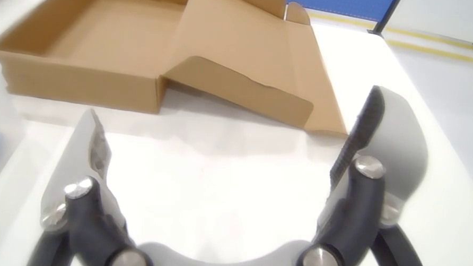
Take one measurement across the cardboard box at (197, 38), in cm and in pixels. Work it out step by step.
Physical size ≈ 49.0 cm
Endpoints: (26, 18), (318, 52)
Apparent size = √((318 - 26)² + (52 - 18)²) = 294 px
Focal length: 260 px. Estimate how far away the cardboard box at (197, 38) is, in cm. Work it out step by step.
Distance = focal length × physical size / apparent size = 260 × 49.0 / 294 = 43.3 cm
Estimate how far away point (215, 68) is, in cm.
28.6
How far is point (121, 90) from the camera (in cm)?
31.4
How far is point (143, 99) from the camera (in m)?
0.322
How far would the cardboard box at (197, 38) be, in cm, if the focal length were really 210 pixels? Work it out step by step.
Distance = focal length × physical size / apparent size = 210 × 49.0 / 294 = 35.0 cm
